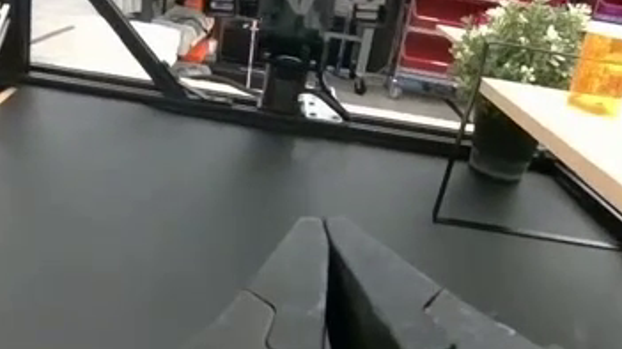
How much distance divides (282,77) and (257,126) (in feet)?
0.23

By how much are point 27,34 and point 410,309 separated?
2.496ft

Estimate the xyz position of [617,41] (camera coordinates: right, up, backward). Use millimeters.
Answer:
(225, 99, -436)

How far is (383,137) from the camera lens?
0.76m

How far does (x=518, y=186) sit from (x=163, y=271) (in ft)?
1.50

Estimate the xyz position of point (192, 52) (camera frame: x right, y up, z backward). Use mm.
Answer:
(-601, 617, -2832)

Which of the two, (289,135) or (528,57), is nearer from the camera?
(528,57)

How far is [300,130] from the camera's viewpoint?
743 millimetres

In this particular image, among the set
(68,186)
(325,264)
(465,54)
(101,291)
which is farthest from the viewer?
(465,54)

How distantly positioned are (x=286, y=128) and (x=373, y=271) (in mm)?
663

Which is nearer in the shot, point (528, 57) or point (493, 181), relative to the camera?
point (528, 57)

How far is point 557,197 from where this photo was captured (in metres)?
0.69

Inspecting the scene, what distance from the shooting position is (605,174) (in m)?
0.32

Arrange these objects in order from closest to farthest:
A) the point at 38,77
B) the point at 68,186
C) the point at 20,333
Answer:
1. the point at 20,333
2. the point at 68,186
3. the point at 38,77

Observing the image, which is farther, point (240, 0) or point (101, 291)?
point (240, 0)

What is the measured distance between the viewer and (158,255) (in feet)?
1.41

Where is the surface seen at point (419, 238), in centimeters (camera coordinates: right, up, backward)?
(9.6, -5.7, -53.5)

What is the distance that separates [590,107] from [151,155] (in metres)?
0.41

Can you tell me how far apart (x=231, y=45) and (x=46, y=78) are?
111.40 inches

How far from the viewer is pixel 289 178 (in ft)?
2.00

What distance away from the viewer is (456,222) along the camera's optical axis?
0.58 metres

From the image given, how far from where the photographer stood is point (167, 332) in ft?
1.17

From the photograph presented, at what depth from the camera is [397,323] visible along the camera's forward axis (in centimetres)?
6.7
